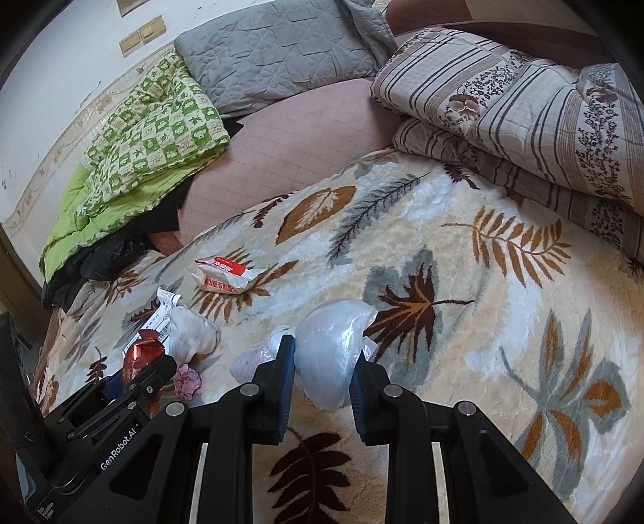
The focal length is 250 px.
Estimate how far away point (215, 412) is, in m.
0.064
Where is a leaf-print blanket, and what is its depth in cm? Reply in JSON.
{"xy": [506, 308], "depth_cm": 16.4}
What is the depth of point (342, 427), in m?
0.152
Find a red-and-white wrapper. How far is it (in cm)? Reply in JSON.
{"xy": [217, 273], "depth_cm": 27.6}
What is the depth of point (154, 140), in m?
0.389
